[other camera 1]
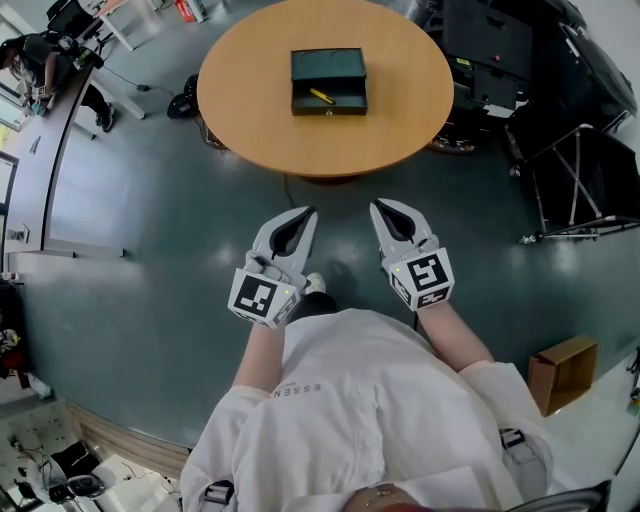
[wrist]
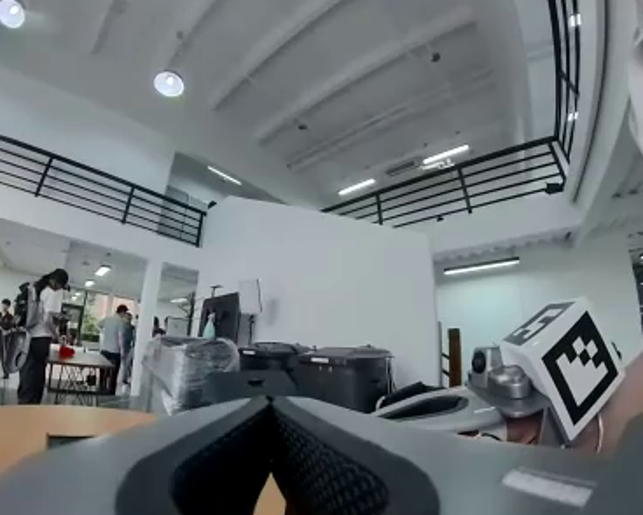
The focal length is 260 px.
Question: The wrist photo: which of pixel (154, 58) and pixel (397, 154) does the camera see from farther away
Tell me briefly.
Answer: It would be pixel (397, 154).

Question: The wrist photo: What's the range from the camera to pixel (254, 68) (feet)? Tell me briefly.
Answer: Approximately 15 feet.

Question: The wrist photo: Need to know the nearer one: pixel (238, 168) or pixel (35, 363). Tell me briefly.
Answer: I'd say pixel (35, 363).

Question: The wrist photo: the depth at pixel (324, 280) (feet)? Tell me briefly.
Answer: I'd estimate 9 feet.

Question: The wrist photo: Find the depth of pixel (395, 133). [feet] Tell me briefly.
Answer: Depth: 21 feet.

